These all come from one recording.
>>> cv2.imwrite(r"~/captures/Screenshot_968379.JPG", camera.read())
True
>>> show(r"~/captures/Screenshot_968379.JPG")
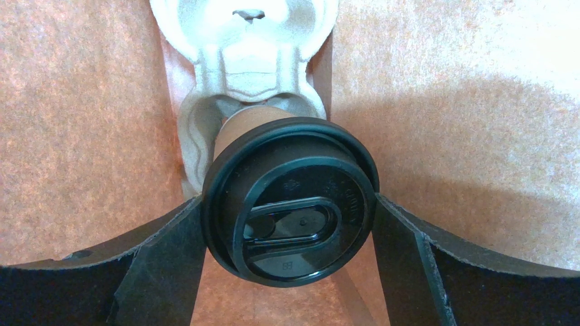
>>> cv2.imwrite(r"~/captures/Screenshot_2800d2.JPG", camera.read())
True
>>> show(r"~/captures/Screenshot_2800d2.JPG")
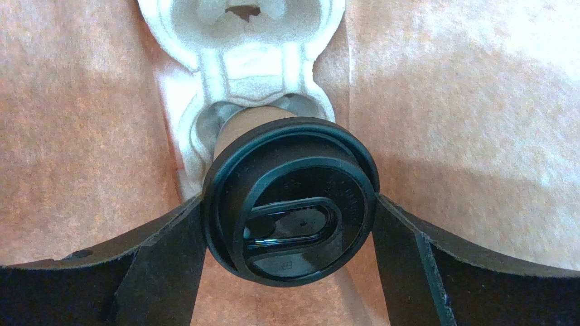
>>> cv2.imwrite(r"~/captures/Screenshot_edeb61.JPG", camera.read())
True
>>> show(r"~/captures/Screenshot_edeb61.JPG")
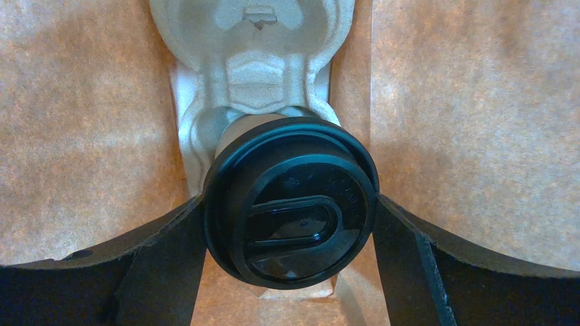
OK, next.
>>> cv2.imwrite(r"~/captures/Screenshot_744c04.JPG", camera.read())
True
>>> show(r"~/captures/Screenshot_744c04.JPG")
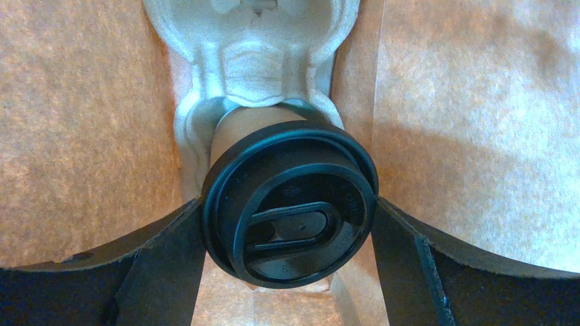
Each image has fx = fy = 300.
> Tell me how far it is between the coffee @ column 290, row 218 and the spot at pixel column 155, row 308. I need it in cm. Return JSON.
{"result_cm": 5.9}
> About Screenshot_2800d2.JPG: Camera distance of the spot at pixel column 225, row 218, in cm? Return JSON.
{"result_cm": 11.9}
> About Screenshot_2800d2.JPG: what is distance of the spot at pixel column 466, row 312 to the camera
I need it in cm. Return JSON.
{"result_cm": 6.8}
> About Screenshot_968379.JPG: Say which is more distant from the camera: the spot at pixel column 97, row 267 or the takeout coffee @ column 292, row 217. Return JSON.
{"result": "takeout coffee @ column 292, row 217"}
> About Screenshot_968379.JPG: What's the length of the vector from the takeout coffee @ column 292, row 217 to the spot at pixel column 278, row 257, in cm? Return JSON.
{"result_cm": 2.1}
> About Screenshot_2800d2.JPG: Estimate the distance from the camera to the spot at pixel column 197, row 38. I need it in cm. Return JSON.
{"result_cm": 19.3}
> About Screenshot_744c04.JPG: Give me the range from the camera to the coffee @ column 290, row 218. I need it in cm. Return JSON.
{"result_cm": 12.5}
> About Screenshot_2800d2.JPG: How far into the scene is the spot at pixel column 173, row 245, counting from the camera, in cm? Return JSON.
{"result_cm": 10.0}
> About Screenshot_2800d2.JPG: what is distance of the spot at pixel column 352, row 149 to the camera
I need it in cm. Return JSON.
{"result_cm": 13.5}
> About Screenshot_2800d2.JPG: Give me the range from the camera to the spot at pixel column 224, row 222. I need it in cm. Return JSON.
{"result_cm": 12.1}
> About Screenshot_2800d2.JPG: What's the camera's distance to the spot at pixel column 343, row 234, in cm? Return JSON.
{"result_cm": 13.6}
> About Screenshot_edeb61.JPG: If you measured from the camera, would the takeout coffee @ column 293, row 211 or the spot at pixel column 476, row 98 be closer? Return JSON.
{"result": "takeout coffee @ column 293, row 211"}
